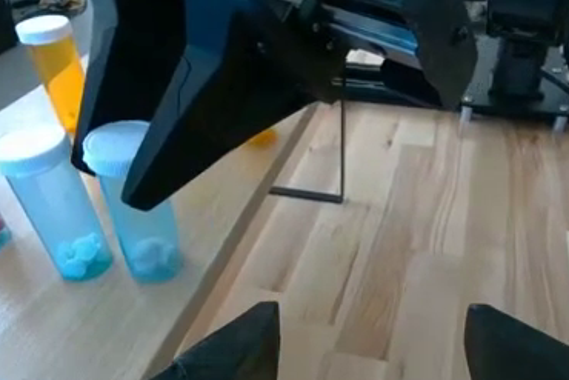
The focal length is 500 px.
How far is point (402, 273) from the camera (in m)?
0.41
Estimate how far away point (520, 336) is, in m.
0.09
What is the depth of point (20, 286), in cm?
20.5
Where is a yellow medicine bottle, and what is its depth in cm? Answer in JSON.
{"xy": [45, 31], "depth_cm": 26.0}
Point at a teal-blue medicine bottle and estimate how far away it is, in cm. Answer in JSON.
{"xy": [28, 153], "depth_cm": 16.8}
